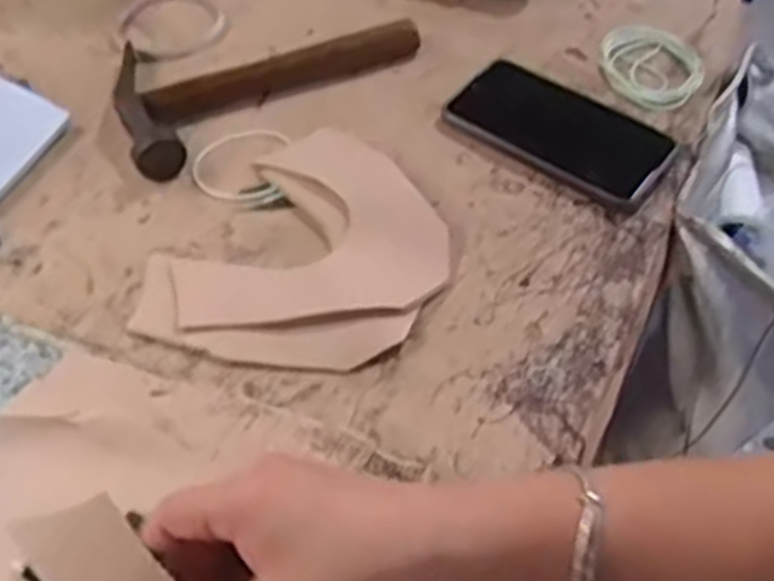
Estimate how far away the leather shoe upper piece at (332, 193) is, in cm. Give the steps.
Edge pixels: (145, 268), (451, 268)
Real span parallel to the image plane ≈ 18.9 cm
Apparent span = 451 − 145 = 306 px
Focal length ≈ 960 px
Distance = focal length × real span ÷ apparent span = 960 × 18.9 ÷ 306 = 59.3 cm
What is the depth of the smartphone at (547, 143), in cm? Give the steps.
Edge pixels: (463, 87), (657, 183)
Real span parallel to the image plane ≈ 15.0 cm
Apparent span = √((657 − 463)² + (183 − 87)²) = 216 px
Distance = focal length × real span ÷ apparent span = 960 × 15.0 ÷ 216 = 66.7 cm
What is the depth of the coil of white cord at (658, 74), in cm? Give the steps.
Edge pixels: (599, 67), (704, 67)
Real span parallel to the image plane ≈ 7.9 cm
Apparent span = 704 − 599 = 105 px
Distance = focal length × real span ÷ apparent span = 960 × 7.9 ÷ 105 = 72.2 cm
